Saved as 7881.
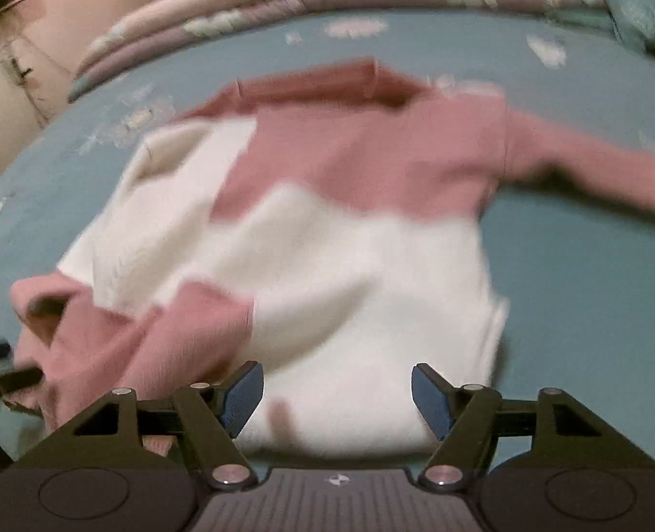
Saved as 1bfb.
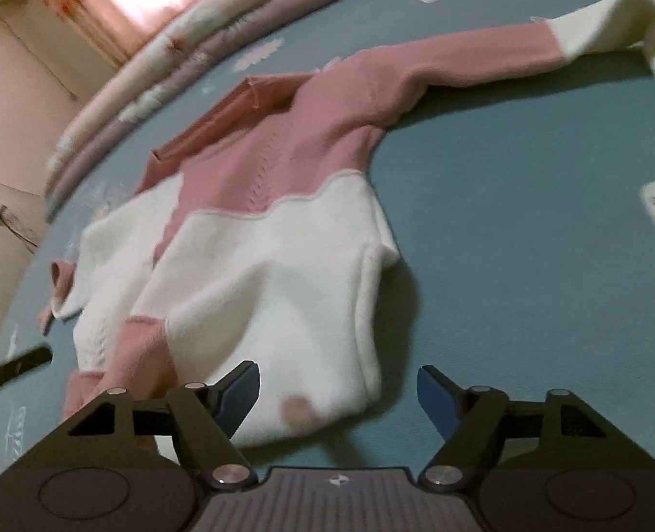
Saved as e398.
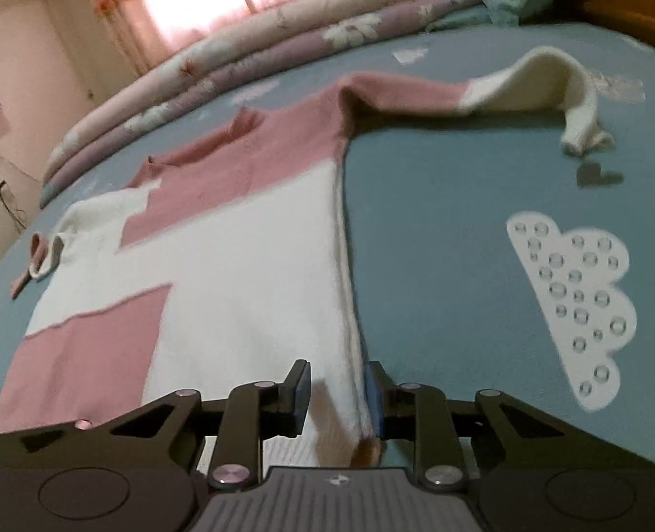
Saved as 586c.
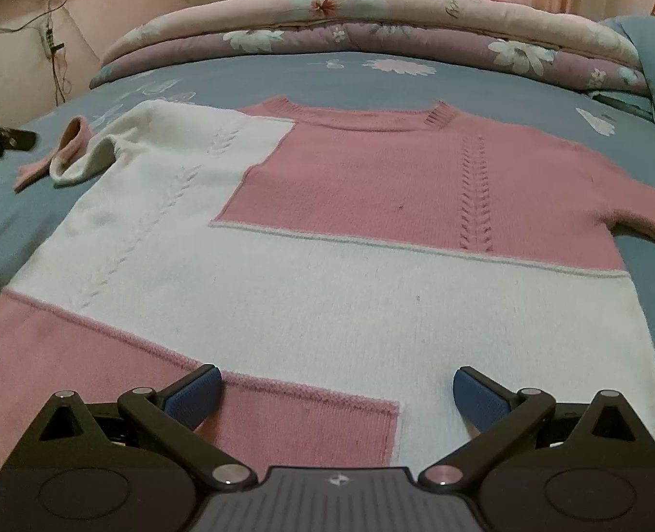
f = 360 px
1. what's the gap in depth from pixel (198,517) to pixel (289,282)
14.8 cm
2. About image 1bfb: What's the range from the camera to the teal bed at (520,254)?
17.0 cm
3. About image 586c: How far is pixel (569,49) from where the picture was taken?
63.0 cm
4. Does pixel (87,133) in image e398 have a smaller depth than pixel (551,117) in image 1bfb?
No
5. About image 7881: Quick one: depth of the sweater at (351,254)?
24.3 cm
